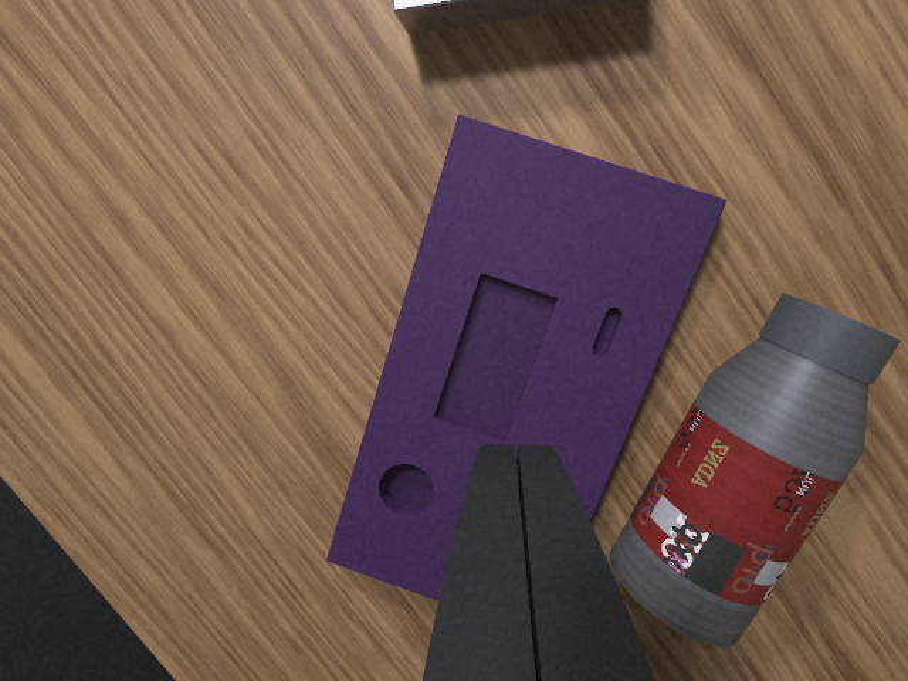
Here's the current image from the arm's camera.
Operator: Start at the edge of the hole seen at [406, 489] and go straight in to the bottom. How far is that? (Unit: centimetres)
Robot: roughly 0.8 centimeters
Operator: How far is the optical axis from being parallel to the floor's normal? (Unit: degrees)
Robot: roughly 14°
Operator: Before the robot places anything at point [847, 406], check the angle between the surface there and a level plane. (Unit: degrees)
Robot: roughly 29°
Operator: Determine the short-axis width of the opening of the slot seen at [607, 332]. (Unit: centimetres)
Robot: roughly 0.5 centimeters
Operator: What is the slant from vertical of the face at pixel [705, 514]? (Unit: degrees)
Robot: roughly 55°
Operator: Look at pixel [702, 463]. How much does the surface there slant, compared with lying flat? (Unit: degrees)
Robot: roughly 56°
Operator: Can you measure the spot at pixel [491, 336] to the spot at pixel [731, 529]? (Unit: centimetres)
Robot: roughly 8.6 centimeters
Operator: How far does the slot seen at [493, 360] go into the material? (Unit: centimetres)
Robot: roughly 0.4 centimeters
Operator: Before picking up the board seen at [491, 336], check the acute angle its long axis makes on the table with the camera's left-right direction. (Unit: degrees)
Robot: roughly 72°
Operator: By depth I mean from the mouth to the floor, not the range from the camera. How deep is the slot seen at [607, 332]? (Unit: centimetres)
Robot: roughly 0.5 centimeters
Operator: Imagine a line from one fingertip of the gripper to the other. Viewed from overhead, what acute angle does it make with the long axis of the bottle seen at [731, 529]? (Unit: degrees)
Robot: roughly 67°
